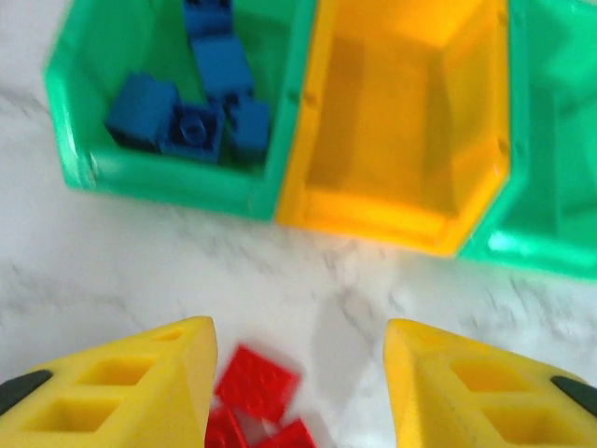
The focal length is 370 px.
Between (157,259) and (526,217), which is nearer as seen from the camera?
(157,259)

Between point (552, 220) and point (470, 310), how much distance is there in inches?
4.21

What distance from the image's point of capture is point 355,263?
0.258 meters

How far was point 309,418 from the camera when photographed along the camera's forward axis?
0.231 m

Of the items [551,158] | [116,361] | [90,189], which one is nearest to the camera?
[116,361]

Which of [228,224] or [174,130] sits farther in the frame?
[228,224]

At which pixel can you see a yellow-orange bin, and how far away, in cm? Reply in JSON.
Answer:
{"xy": [411, 210], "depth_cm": 22.3}

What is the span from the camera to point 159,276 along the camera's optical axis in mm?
232

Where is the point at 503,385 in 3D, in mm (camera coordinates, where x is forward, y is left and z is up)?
(67, -38, -30)

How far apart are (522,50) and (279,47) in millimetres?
166

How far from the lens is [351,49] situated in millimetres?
290

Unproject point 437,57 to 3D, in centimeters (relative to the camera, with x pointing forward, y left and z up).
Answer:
(28.9, -11.1, 13.1)

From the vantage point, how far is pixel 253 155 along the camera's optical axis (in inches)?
9.22

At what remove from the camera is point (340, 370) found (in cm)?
24.1

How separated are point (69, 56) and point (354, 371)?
24.1cm

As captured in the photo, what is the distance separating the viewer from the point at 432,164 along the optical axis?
10.58 inches

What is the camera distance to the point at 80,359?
0.227 feet

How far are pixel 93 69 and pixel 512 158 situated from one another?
9.21 inches
